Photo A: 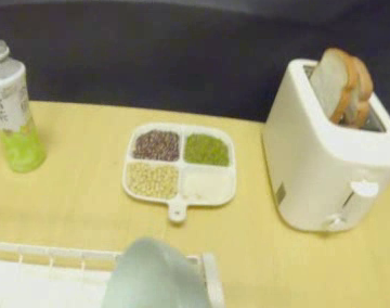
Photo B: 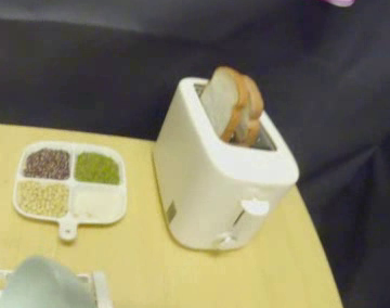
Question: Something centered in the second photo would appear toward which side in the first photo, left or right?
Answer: Right

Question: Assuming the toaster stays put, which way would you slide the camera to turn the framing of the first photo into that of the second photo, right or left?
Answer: Right

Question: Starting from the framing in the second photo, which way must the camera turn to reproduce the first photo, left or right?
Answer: Left

